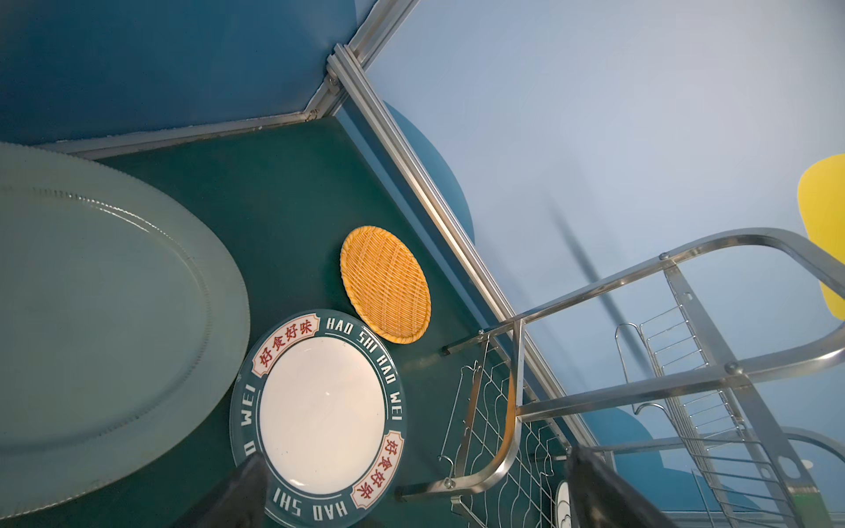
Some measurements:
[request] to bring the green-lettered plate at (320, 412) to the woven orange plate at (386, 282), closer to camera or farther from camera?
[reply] farther
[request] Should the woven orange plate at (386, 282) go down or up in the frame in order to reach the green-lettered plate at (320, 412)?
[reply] down
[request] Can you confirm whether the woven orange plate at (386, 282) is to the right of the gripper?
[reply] nope
